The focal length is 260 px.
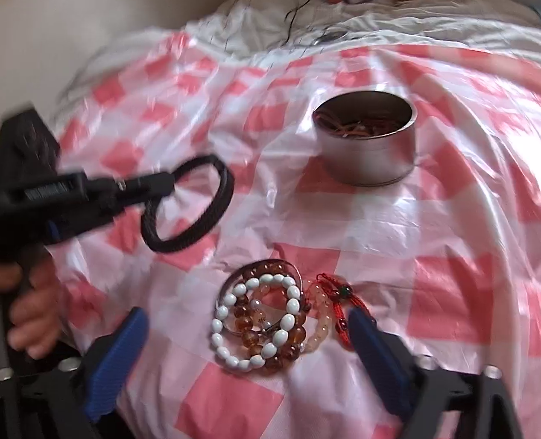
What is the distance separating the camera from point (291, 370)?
5.23 inches

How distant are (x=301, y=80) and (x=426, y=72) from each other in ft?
0.638

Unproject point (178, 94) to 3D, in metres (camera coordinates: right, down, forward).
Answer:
(-0.161, -0.232, 0.420)

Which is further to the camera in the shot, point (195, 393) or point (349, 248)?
point (349, 248)

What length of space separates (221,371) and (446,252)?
0.535ft

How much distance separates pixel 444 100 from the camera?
231 millimetres

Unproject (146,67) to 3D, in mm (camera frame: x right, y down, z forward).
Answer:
(-221, -290, 391)

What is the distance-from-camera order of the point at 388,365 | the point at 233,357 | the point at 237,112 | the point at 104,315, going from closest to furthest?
the point at 388,365, the point at 233,357, the point at 104,315, the point at 237,112

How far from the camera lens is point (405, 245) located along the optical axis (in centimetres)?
16.4

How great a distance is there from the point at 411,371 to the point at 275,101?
1.194 feet

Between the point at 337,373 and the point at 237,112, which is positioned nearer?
the point at 337,373

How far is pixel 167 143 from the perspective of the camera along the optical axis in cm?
38.0

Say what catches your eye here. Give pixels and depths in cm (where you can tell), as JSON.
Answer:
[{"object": "white bead bracelet", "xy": [258, 324]}, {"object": "pale peach bracelet", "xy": [320, 320]}, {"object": "amber bead bracelet", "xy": [279, 354]}, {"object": "red cord bracelet", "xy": [339, 307]}, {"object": "round metal tin", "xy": [367, 141], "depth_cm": 18.3}]

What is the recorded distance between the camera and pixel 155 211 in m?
0.168

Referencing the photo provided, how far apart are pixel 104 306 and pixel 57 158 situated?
0.157 metres

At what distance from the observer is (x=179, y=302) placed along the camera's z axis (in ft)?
0.601

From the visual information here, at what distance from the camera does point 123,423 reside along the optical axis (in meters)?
0.139

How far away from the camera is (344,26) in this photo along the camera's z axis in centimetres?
55.6
